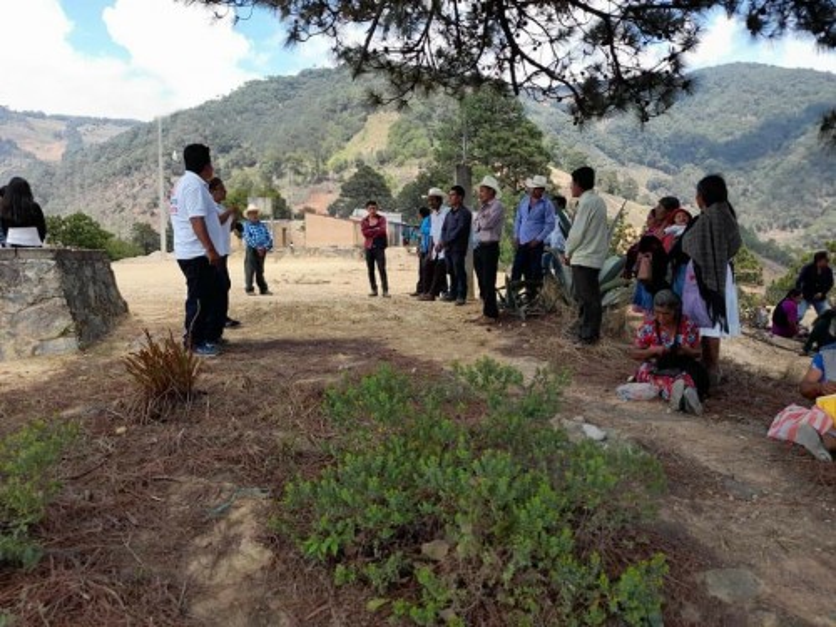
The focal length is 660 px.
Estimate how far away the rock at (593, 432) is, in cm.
311.9
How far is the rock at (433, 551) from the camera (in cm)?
210.2
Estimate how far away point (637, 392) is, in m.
3.979
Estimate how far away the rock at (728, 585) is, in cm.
215.0
